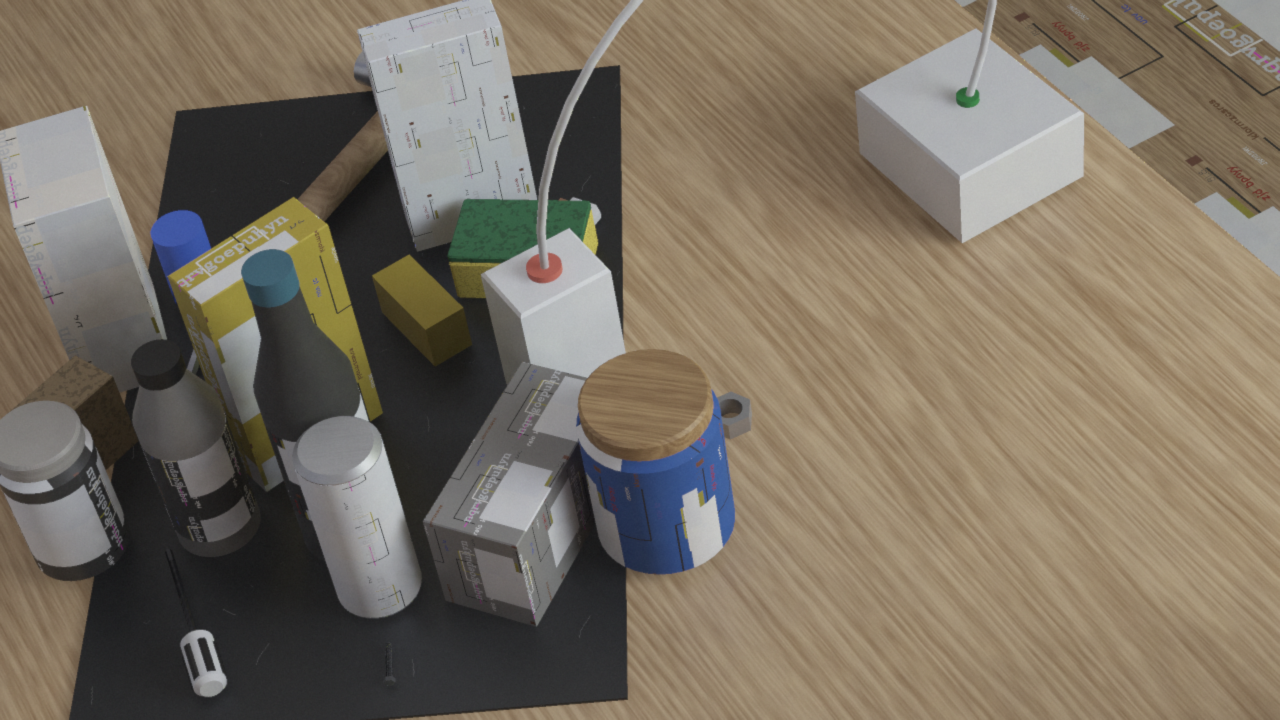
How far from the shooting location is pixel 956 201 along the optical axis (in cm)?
166.6

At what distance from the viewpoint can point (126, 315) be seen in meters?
1.65

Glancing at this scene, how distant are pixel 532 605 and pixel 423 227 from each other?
13.78 inches

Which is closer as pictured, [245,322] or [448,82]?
[245,322]

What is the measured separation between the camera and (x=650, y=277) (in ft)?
5.61

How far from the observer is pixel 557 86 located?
1.86 m

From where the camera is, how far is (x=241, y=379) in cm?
154.3

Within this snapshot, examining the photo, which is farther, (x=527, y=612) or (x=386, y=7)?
(x=386, y=7)

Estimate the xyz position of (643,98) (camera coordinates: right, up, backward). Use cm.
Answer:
(0.3, 19.2, -183.9)

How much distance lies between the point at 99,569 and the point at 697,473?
0.39 meters

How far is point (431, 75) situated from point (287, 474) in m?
0.30

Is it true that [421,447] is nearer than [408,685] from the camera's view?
No

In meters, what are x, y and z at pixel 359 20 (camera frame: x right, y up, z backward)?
(-0.218, 0.264, -1.944)

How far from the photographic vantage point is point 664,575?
60.16 inches

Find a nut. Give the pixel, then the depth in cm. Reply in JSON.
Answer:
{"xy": [738, 407], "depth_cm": 160.7}

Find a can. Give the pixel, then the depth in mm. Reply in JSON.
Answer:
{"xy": [357, 516], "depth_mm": 1456}

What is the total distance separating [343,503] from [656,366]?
0.659 ft

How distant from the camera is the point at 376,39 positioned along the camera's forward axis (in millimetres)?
1642

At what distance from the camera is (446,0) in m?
1.95
